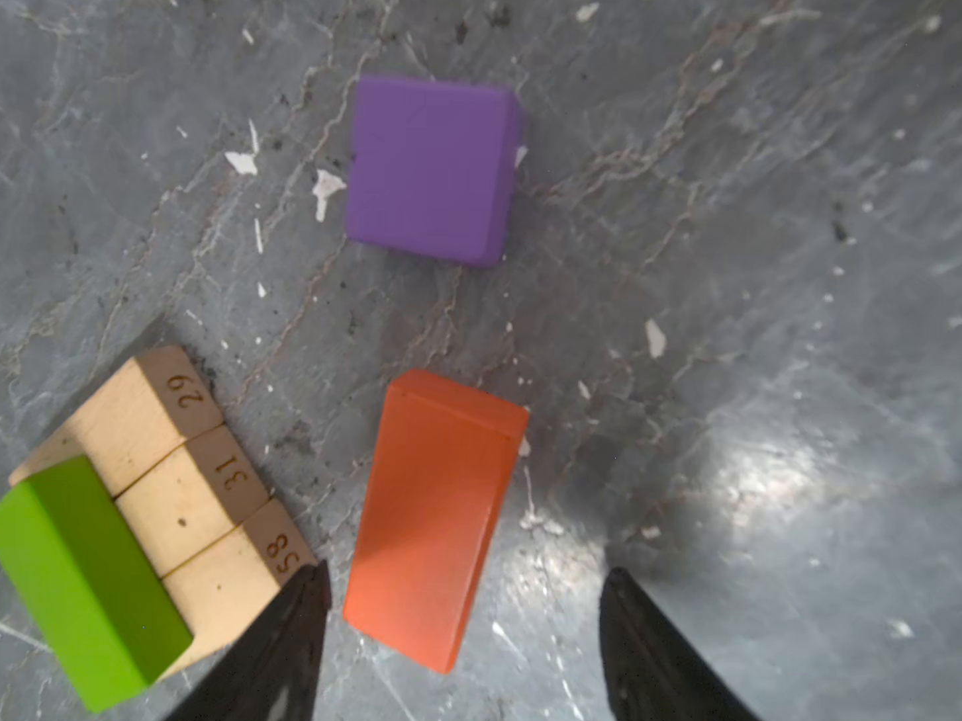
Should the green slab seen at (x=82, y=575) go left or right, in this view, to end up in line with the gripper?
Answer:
right
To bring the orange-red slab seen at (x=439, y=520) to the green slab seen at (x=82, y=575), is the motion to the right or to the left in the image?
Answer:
left
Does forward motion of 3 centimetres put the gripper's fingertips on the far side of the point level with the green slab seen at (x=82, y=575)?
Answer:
yes
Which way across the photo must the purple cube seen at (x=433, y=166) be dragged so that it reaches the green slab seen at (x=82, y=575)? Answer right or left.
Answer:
left
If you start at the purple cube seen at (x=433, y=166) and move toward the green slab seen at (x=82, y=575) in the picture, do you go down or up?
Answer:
down
